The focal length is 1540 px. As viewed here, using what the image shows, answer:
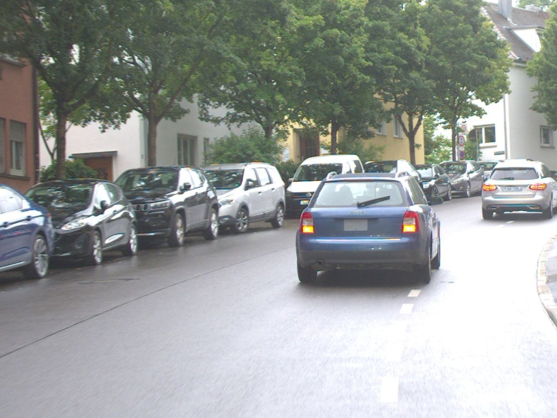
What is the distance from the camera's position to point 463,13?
6101 cm

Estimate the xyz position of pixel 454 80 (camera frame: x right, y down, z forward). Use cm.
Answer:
(759, -546, 6589)

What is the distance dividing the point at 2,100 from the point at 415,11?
66.0ft

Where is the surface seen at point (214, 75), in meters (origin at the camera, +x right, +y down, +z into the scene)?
(-1.77, -3.65, 42.38)

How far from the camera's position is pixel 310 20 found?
45724 millimetres

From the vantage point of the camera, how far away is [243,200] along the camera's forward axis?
36125 millimetres

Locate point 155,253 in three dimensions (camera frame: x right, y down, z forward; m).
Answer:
(-2.26, 0.81, 28.15)

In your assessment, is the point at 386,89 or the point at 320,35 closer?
the point at 320,35

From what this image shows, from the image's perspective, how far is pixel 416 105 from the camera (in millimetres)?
66812

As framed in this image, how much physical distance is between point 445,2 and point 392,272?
4400cm

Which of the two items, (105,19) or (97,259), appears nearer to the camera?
(97,259)

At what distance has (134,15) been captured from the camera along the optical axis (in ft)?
111

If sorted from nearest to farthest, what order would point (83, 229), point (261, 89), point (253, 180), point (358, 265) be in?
point (358, 265), point (83, 229), point (253, 180), point (261, 89)

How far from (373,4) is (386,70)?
584 centimetres

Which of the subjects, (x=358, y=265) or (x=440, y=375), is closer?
(x=440, y=375)

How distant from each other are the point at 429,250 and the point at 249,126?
120 feet

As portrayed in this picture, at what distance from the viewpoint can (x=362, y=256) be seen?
60.9ft

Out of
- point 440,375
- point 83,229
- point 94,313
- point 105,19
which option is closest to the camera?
point 440,375

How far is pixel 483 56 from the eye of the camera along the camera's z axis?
61.3m

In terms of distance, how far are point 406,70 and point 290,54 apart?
770 cm

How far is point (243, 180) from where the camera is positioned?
3691cm

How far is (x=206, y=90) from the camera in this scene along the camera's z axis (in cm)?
4320

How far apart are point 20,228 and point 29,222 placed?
35 centimetres
